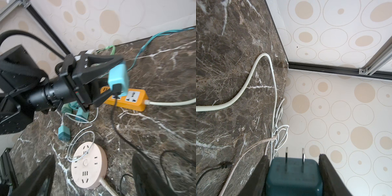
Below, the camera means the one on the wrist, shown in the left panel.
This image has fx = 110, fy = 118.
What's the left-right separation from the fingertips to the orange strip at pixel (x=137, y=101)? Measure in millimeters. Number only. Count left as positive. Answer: -120
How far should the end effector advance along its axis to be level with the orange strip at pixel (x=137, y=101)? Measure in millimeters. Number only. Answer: 193
